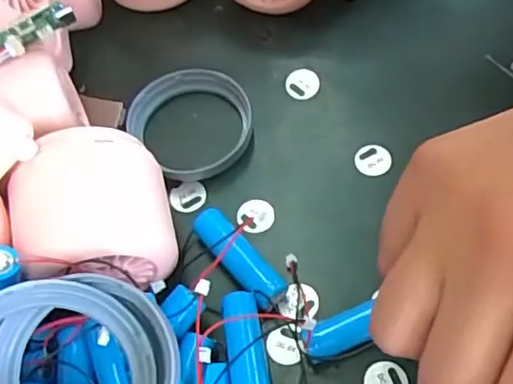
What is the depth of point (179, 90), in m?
0.28
